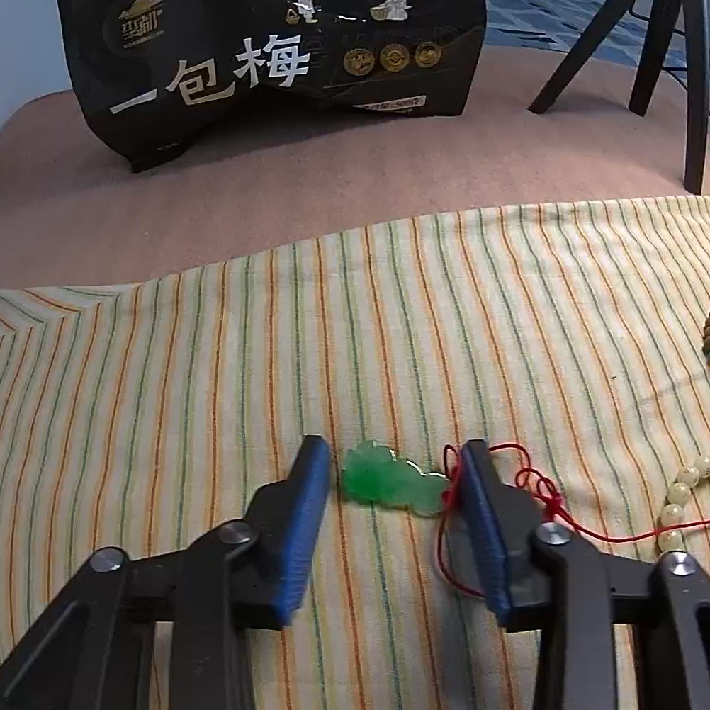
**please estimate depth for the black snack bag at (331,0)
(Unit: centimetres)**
17.3 centimetres.

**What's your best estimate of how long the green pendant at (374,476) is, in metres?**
0.028 metres.

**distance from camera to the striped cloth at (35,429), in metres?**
0.113 metres.

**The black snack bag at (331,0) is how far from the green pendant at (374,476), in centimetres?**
22.0 centimetres.

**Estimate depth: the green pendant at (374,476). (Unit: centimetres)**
11.3 centimetres.

